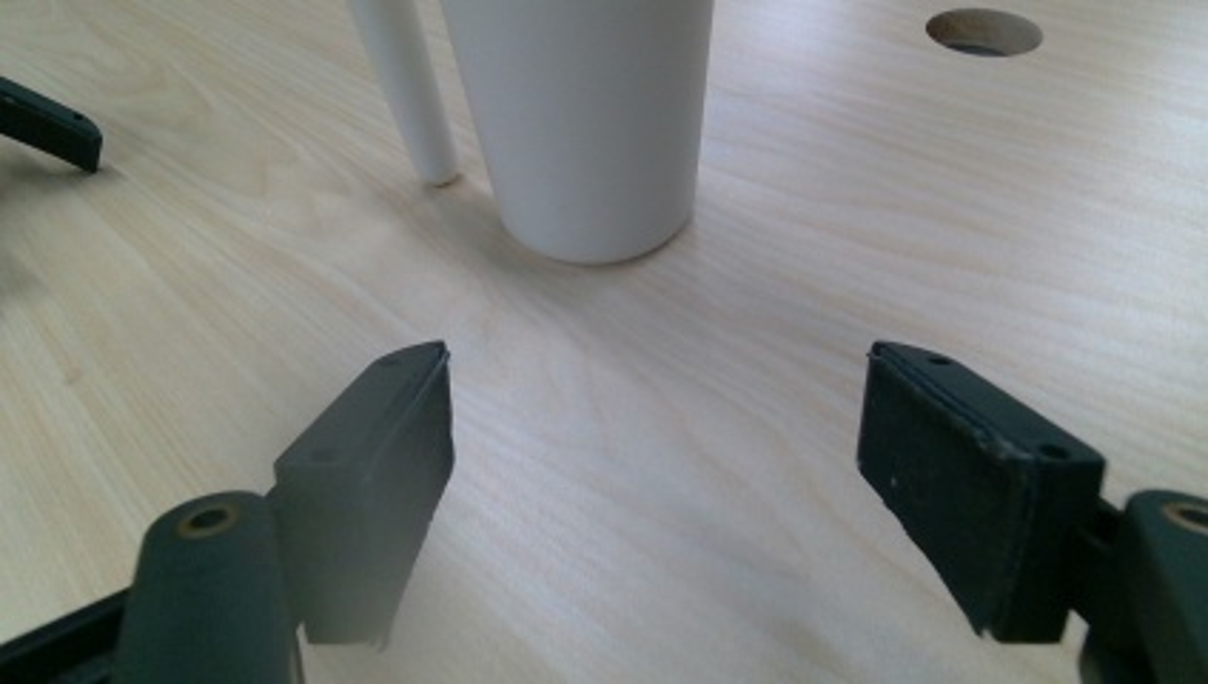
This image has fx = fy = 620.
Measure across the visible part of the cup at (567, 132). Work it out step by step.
True size ≈ 6.6 cm
Edges: (477, 132), (699, 132)
Apparent size = 699 - 477 = 222 px
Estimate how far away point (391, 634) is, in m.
0.14
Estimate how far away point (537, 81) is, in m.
0.15
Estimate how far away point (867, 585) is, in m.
0.14
